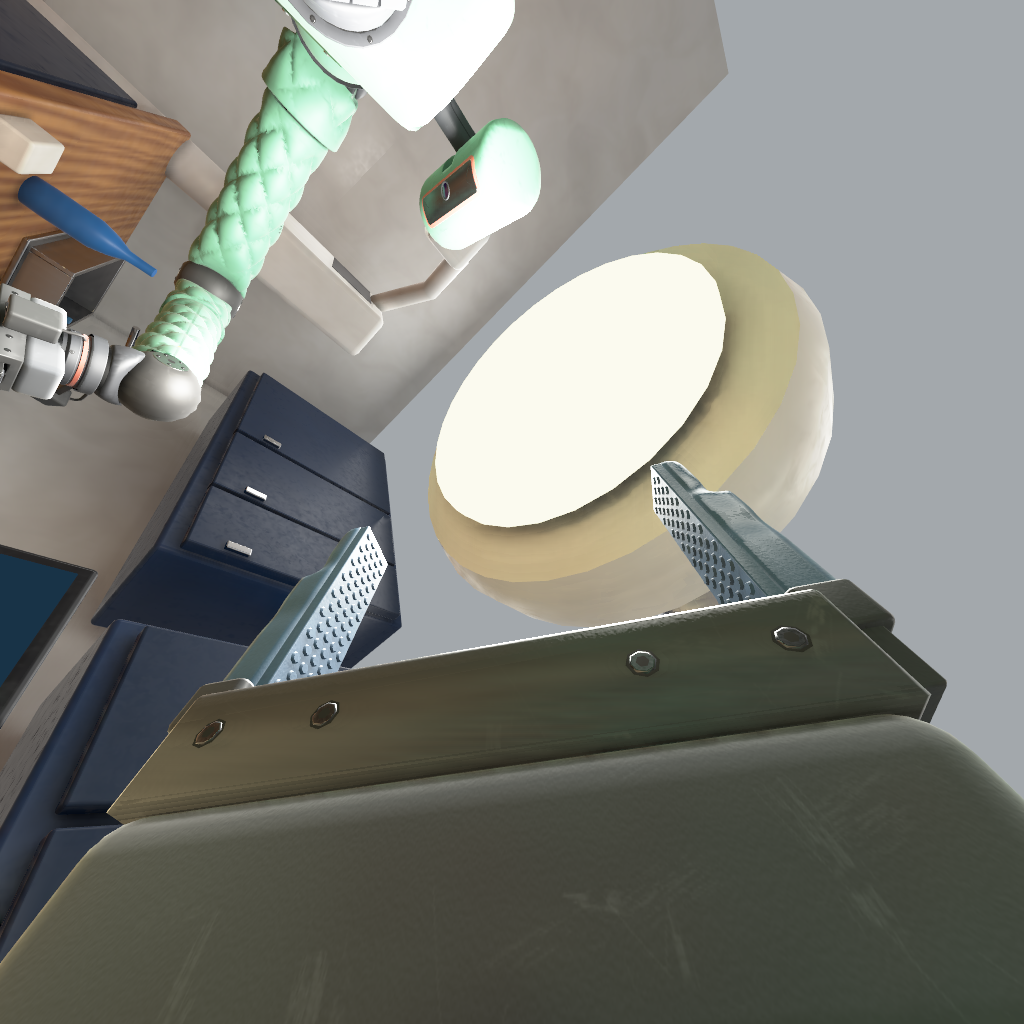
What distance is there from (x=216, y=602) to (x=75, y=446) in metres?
1.44

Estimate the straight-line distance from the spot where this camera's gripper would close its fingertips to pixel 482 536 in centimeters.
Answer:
37.6

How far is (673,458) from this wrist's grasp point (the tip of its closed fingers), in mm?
300

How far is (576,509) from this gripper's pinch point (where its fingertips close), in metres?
0.27

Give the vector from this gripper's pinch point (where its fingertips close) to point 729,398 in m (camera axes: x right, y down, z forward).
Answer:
(0.220, -0.117, 0.235)

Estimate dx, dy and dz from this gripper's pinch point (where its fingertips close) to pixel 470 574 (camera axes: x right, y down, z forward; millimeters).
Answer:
(-56, 82, 366)

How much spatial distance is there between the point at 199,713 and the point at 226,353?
4.20 metres

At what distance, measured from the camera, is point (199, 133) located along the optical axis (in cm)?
246.0

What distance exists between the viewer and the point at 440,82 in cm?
46.6

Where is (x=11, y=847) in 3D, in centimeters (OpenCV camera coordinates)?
(-107.6, 72.2, 82.4)

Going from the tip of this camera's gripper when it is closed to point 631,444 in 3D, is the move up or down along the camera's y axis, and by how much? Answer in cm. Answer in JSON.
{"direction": "up", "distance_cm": 7.0}

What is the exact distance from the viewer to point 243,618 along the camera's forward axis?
1.83 meters

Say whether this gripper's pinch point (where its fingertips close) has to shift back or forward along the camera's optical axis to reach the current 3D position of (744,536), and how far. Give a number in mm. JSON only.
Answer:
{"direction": "back", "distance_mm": 59}

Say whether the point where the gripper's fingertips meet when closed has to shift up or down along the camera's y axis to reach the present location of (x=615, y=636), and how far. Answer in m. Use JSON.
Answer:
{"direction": "down", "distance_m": 0.018}

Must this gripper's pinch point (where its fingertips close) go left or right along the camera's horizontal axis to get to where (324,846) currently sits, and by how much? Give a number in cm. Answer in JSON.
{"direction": "left", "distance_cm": 2.1}

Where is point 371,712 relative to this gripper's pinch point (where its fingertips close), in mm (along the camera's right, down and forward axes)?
(-21, 29, -93)

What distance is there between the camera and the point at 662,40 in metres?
2.81

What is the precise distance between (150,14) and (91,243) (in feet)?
6.85

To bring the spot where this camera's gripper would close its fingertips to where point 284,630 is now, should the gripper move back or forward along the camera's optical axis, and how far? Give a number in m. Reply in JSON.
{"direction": "back", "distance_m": 0.049}

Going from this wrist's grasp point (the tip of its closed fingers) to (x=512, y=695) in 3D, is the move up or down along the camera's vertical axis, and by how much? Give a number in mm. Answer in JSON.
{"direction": "down", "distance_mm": 25}
